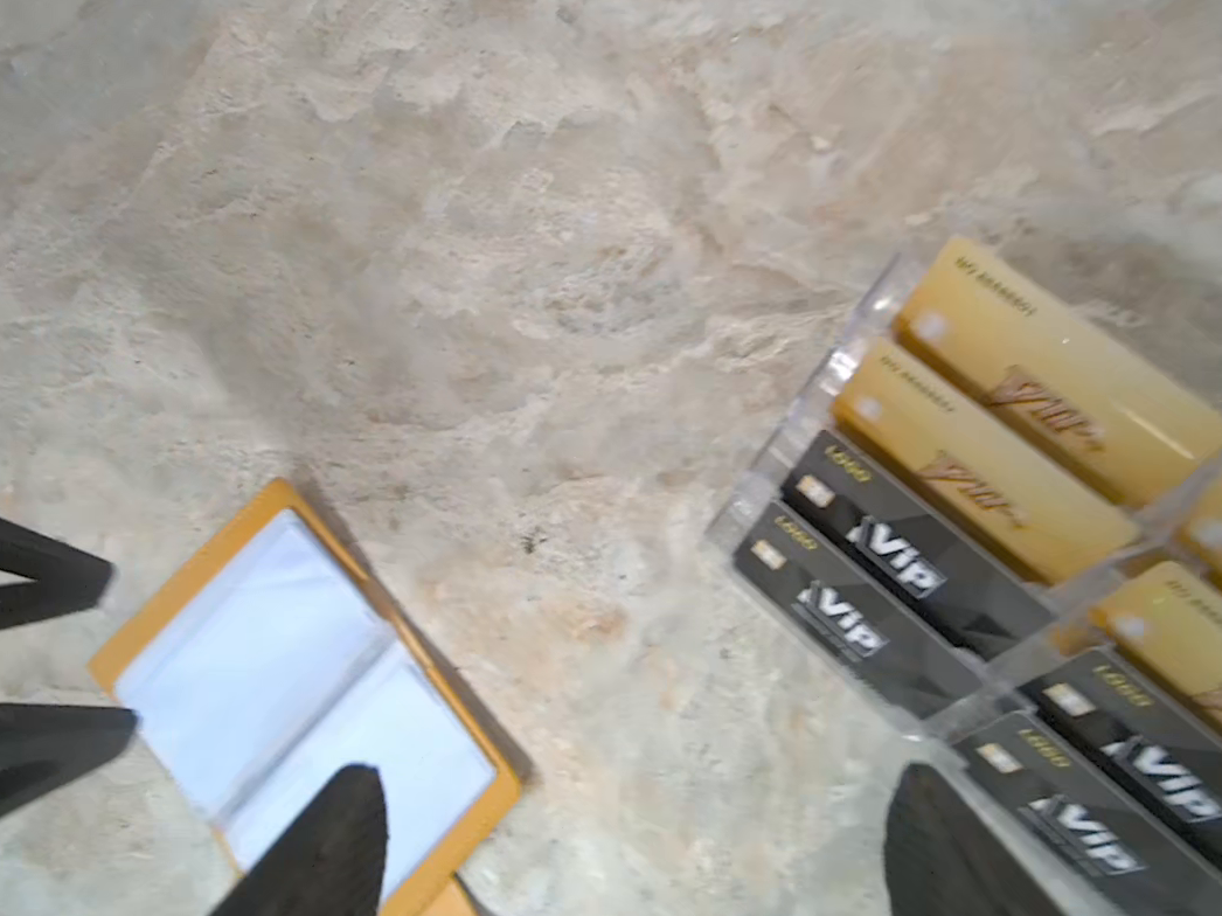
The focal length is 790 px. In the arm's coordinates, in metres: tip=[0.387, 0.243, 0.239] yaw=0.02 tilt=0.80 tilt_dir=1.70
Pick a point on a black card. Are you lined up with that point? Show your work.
Black card: pixel (1113, 714)
Spot straight below the gripper: (689, 691)
Offset right in the image ≈ 0.131 m
Offset up in the image ≈ -0.002 m
Image right, in the arm's axes = (cos(yaw), sin(yaw)) = (cos(0.02), sin(0.02)) = (1.000, 0.020)
Image up, in the arm's axes = (-sin(yaw), cos(yaw)) = (-0.020, 1.000)
Move = offset right * image right + offset up * image up = 0.131 * (1.000, 0.020) + (-0.002) * (-0.020, 1.000) = (0.131, 0.001) m
New position = tip + move = (0.387, 0.243) + (0.131, 0.001) = (0.518, 0.244) m
Distance to move = sqrt(0.131^2 + 0.001^2) = 0.131 m
Lined up (within 0.02 m)? 0.131 >= 0.02, so no
